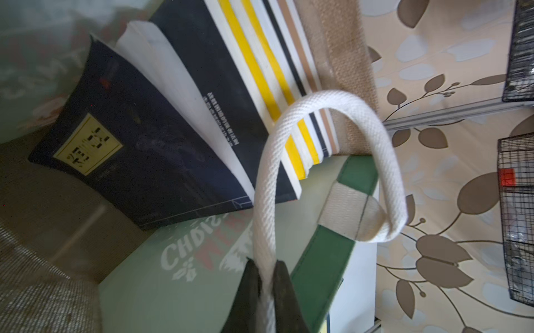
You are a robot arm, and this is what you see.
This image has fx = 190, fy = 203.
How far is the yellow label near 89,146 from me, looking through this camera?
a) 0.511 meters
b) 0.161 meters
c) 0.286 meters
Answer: b
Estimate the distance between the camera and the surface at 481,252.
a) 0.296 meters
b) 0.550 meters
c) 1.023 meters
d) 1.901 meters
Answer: b
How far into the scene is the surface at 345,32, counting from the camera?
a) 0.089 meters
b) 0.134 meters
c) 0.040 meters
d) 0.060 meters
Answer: b
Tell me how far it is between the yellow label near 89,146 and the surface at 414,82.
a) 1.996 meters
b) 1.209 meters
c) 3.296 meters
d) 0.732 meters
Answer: d
